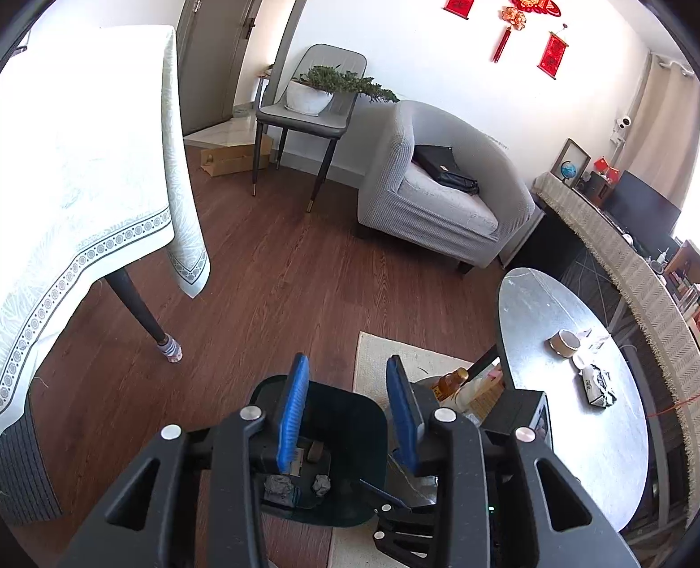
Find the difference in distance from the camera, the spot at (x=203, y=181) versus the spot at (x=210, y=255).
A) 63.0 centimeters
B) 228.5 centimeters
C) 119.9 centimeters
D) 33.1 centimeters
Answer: D)
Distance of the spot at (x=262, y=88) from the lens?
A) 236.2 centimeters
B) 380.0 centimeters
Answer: A)
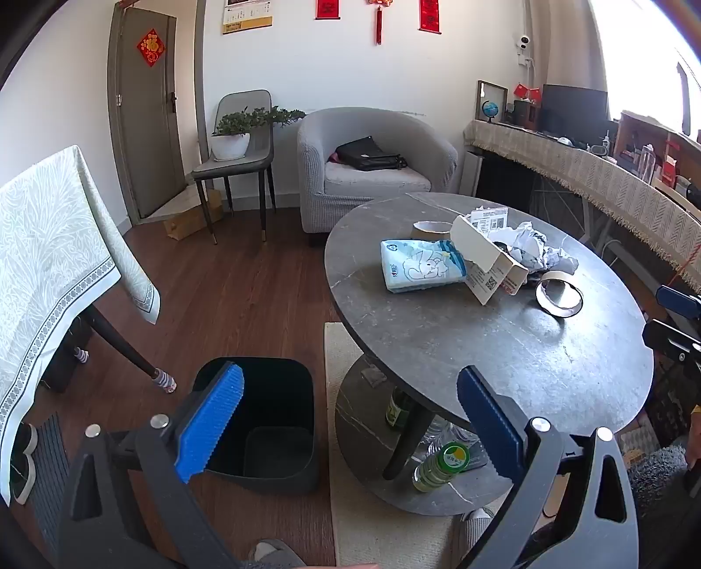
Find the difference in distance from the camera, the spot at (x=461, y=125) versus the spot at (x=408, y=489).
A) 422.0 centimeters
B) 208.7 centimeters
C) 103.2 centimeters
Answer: C)
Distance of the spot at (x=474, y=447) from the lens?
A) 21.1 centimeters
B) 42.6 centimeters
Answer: B)
